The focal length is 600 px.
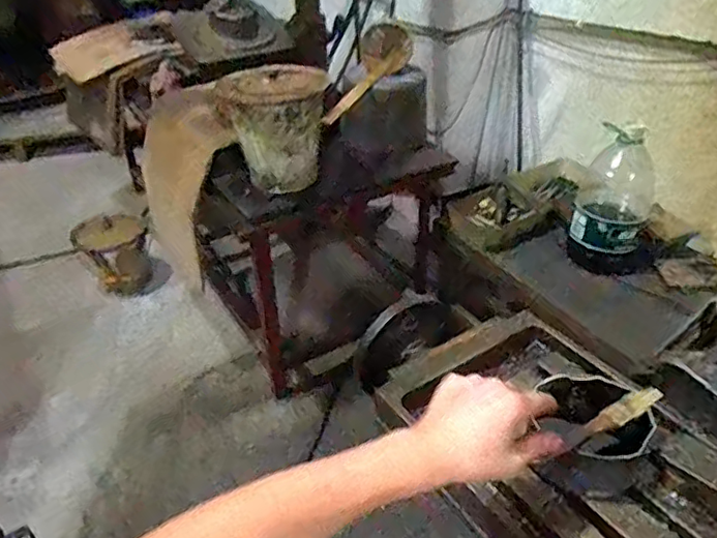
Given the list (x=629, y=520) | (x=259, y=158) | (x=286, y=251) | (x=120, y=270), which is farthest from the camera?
(x=120, y=270)

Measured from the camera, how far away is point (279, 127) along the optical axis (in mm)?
1405

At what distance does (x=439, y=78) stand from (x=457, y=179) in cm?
39.0

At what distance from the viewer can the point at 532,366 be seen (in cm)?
71.6

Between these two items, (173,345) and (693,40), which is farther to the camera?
(173,345)

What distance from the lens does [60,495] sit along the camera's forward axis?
1.543 m

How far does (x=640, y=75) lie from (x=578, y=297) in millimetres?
721

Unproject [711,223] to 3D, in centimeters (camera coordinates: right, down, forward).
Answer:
(99.3, -12.7, 169.1)

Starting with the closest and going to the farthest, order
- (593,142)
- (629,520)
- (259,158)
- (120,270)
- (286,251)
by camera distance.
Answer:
(629,520)
(259,158)
(286,251)
(593,142)
(120,270)

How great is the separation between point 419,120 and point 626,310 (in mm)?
731

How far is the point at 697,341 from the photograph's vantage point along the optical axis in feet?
2.665

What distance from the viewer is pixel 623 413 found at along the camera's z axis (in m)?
0.554

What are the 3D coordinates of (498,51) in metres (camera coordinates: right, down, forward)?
(0.484, -0.755, 2.088)

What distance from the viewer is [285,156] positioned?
1.479 meters

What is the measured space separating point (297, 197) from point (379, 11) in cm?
124.2

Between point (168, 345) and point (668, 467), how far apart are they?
1.724m

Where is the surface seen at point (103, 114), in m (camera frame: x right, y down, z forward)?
(-0.953, -0.579, 2.266)

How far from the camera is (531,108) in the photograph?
2.136 metres

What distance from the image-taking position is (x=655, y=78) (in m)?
1.743

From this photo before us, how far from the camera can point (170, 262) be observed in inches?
89.45

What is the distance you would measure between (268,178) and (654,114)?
3.770 feet

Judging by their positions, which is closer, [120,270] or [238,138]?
[238,138]

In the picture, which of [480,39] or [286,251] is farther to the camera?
[480,39]
